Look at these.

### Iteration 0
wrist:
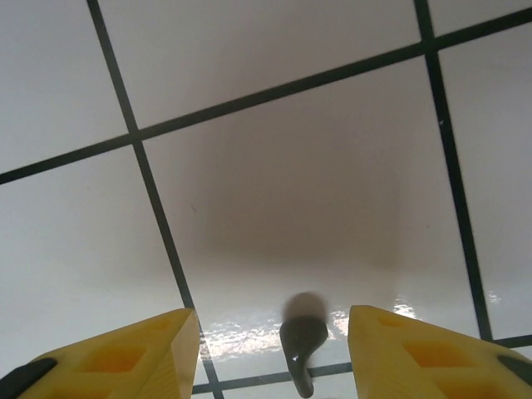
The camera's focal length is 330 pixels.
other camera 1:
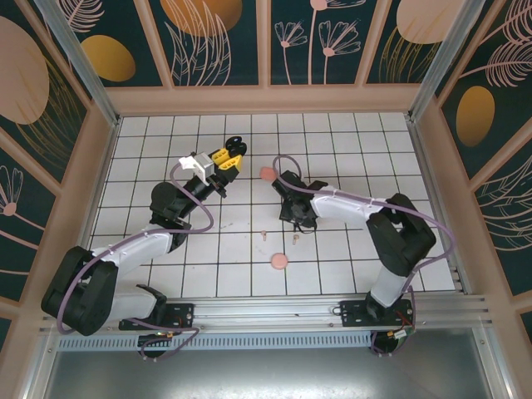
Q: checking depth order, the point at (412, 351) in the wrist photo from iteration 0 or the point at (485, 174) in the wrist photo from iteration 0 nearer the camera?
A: the point at (412, 351) in the wrist photo from iteration 0

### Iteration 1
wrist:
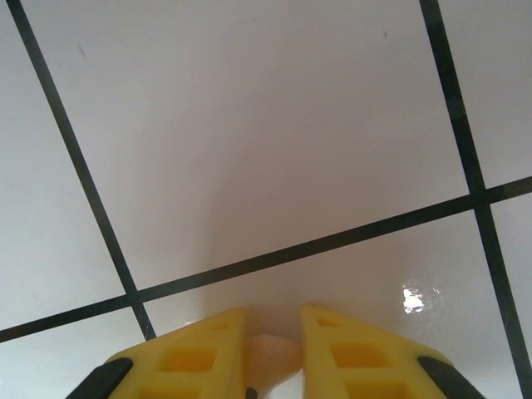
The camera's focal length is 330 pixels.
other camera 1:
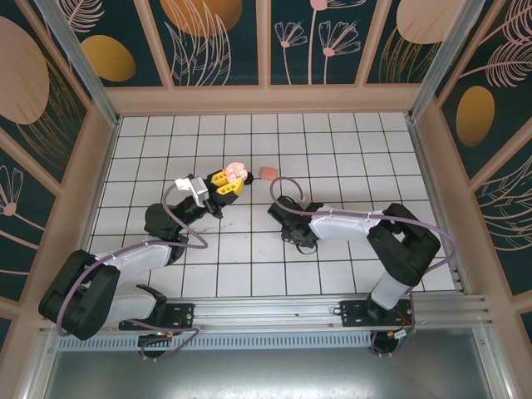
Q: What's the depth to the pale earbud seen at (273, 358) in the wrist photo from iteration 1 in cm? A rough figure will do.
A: about 9cm
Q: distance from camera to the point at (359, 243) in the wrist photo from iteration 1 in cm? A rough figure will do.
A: about 9cm
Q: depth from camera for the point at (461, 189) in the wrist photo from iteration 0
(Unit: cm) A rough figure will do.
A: about 10cm
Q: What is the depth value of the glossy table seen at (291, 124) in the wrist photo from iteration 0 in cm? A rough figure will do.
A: about 11cm
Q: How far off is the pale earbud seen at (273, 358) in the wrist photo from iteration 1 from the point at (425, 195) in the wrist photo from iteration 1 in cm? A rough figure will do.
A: about 6cm
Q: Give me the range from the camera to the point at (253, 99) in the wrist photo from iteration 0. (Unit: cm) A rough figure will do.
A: about 11cm
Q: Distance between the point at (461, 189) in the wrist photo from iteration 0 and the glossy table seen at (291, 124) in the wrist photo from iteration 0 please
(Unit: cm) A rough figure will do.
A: about 6cm
